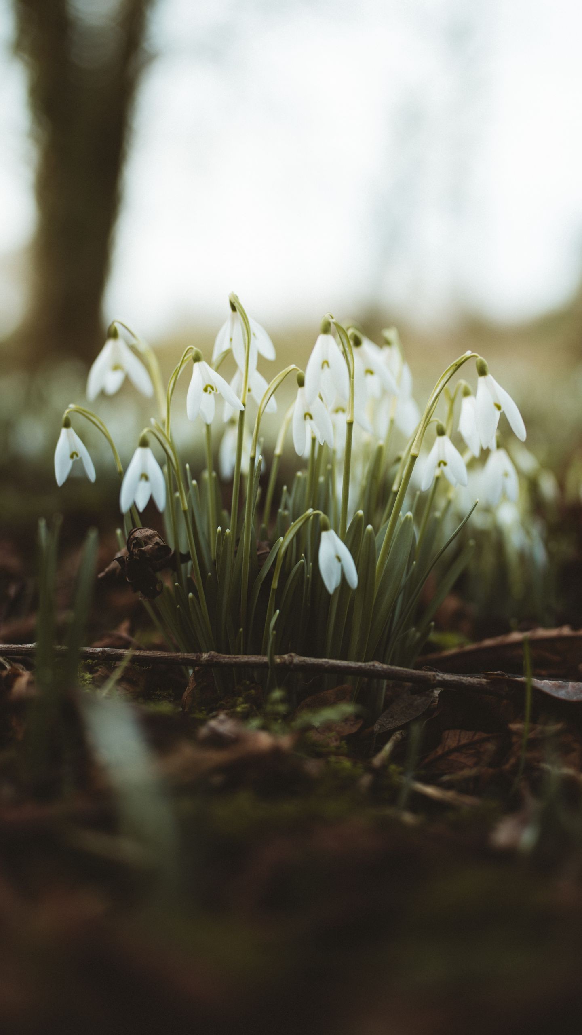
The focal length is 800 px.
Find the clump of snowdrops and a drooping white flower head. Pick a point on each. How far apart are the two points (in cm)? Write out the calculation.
Clump of snowdrops: pixel (312, 522), depth ≈ 24.0 cm
Drooping white flower head: pixel (494, 407), depth ≈ 22.7 cm
Offset across the image ≈ 6.1 cm
Depth offset = 24.0 - 22.7 = 1.3 cm
Distance = √(offset across the image² + depth offset²) = √(6.1² + 1.3²) = 6.2 cm
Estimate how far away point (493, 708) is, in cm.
22.7
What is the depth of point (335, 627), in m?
0.235
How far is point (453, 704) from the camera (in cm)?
22.9
